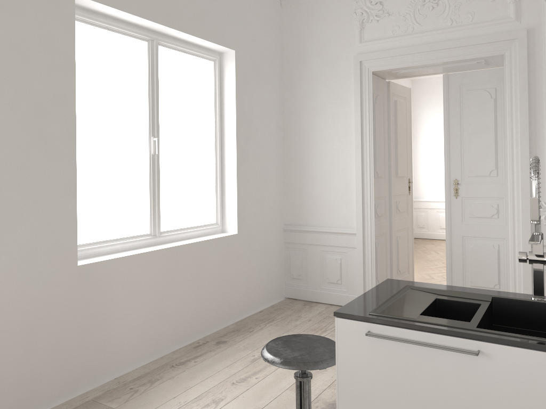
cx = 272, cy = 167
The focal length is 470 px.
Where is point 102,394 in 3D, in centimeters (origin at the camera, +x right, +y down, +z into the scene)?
(-109, 146, 302)

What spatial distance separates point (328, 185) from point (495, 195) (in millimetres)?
1656

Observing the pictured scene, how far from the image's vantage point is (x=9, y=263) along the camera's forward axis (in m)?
2.69

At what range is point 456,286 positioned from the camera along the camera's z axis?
6.97 ft

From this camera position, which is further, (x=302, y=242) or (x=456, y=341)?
(x=302, y=242)

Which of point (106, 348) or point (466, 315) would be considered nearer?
point (466, 315)

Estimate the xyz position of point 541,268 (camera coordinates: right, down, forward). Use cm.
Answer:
(108, 41, 189)

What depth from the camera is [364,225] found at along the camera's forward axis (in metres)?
4.77

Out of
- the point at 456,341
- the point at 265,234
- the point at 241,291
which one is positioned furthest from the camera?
the point at 265,234

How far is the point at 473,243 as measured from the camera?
4770mm

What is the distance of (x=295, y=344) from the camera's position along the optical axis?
7.50 ft

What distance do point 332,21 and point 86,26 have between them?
2577 millimetres

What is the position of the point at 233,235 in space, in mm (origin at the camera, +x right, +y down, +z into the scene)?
(-378, 650, 4480)

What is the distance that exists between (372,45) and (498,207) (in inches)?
80.4

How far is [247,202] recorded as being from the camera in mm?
4691

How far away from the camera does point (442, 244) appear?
8880 millimetres

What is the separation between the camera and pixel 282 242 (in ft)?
17.2

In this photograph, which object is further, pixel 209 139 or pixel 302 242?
pixel 302 242

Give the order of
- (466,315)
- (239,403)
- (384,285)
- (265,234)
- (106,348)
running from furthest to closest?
(265,234), (106,348), (239,403), (384,285), (466,315)

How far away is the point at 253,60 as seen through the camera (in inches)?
189

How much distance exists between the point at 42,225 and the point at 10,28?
45.9 inches

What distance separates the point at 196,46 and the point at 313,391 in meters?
3.05

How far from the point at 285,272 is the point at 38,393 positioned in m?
2.91
